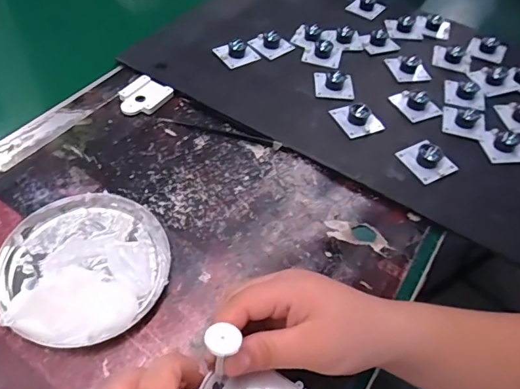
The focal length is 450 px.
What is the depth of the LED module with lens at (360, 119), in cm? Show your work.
Edge pixels: (328, 111), (384, 129)
Real span ≈ 6.1 cm
Apparent span = sqrt((384 - 328)^2 + (129 - 111)^2) = 59 px
Distance = focal length * real span / apparent span = 450 * 6.1 / 59 = 46.5 cm
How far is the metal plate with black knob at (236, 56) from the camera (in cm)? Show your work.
Edge pixels: (211, 49), (260, 58)
Real span ≈ 5.9 cm
Apparent span = sqrt((260 - 211)^2 + (58 - 49)^2) = 50 px
Distance = focal length * real span / apparent span = 450 * 5.9 / 50 = 53.1 cm
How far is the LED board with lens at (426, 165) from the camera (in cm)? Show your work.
Edge pixels: (394, 154), (457, 170)
Real span ≈ 6.3 cm
Apparent span = sqrt((457 - 394)^2 + (170 - 154)^2) = 65 px
Distance = focal length * real span / apparent span = 450 * 6.3 / 65 = 43.6 cm
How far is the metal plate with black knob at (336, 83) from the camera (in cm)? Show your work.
Edge pixels: (314, 85), (353, 85)
Real span ≈ 4.4 cm
Apparent span = 353 - 314 = 39 px
Distance = focal length * real span / apparent span = 450 * 4.4 / 39 = 50.8 cm
